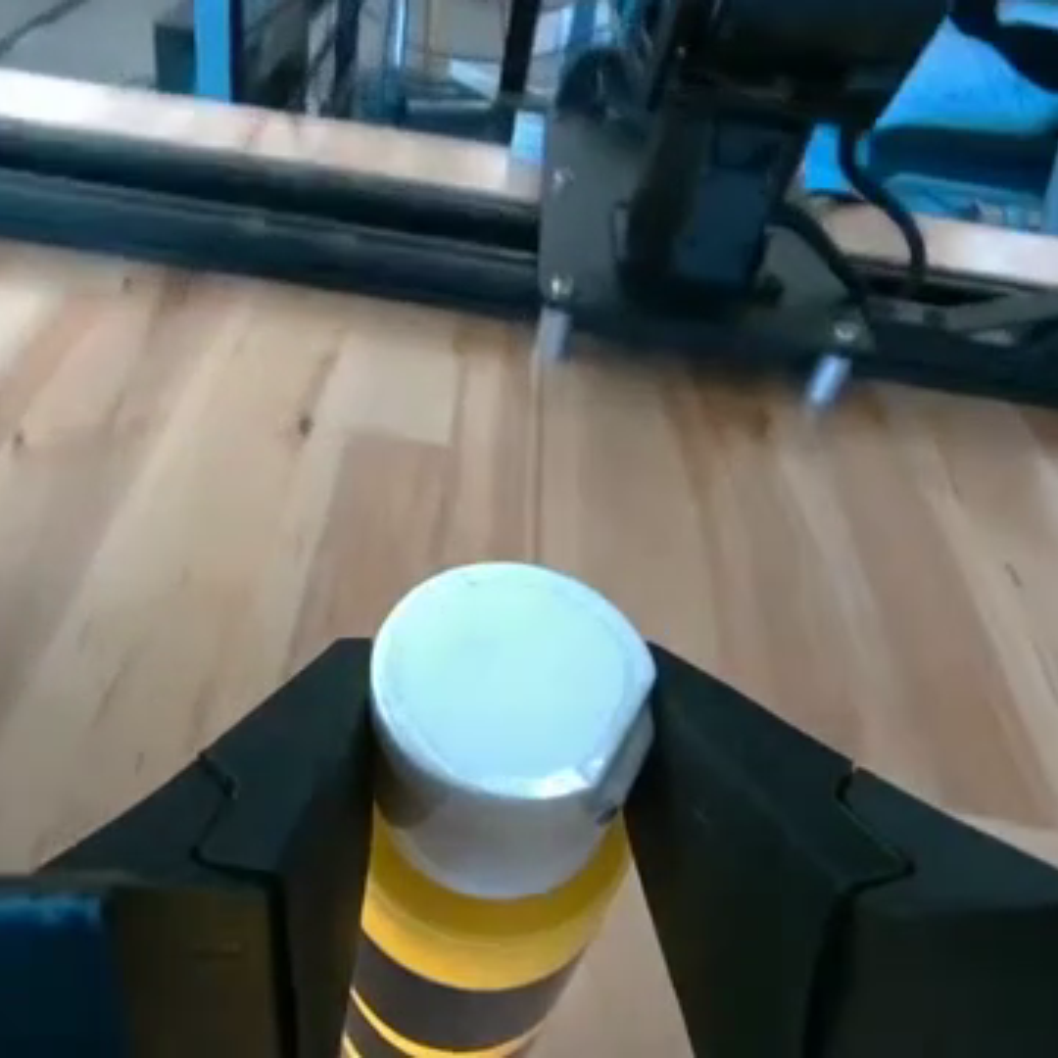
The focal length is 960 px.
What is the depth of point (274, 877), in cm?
6.0
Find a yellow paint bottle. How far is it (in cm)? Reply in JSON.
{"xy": [512, 662], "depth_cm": 8.8}
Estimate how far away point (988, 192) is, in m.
1.568
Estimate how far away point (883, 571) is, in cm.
29.1
